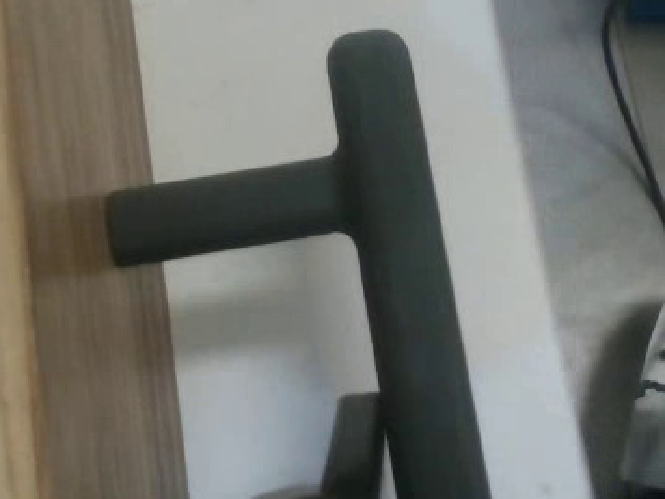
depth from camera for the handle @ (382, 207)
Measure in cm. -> 17.2 cm.
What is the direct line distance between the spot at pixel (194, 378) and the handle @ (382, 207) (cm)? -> 10.4 cm.
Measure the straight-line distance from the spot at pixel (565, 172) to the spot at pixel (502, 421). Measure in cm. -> 60.7 cm.
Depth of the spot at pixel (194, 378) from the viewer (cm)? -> 26.2 cm.
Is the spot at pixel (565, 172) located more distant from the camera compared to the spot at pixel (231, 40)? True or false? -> True.
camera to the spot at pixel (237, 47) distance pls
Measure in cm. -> 28.0 cm.
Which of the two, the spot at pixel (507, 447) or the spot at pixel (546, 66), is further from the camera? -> The spot at pixel (546, 66).
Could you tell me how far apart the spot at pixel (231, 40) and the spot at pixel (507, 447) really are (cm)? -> 11.9 cm.
